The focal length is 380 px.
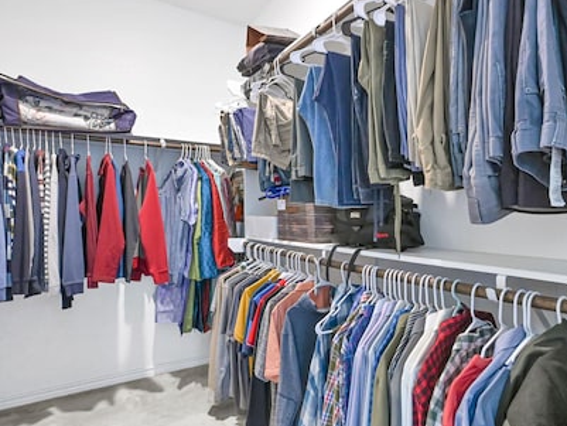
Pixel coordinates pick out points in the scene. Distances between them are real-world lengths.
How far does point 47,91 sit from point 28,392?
1.98 meters

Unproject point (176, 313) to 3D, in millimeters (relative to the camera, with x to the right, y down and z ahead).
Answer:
(-757, 724, 2821)

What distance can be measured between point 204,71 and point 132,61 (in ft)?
1.82

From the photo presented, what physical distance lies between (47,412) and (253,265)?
1.71 m

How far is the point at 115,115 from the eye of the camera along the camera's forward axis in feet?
8.74

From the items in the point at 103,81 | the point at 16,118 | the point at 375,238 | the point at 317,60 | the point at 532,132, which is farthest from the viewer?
the point at 103,81

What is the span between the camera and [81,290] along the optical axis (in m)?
2.40

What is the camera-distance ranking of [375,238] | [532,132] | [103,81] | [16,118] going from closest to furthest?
[532,132] → [375,238] → [16,118] → [103,81]

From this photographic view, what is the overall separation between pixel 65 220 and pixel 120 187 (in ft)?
1.24

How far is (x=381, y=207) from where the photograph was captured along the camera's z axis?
136 centimetres

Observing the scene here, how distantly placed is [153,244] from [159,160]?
764 millimetres

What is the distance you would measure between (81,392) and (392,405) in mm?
2651

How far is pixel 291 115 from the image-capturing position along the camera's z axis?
5.75ft

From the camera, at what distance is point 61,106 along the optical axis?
2518mm

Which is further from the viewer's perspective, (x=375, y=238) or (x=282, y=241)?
(x=282, y=241)

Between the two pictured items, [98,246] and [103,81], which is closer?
[98,246]

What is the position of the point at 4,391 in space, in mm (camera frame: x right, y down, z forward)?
(-1802, 1167, 2659)

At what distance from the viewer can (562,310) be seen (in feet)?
2.72

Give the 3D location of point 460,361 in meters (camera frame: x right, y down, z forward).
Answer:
(0.44, 0.37, 0.90)

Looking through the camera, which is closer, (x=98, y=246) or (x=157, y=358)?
(x=98, y=246)

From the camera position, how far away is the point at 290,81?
1.87m

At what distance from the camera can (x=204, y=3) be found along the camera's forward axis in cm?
315

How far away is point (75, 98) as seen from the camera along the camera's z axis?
8.24ft
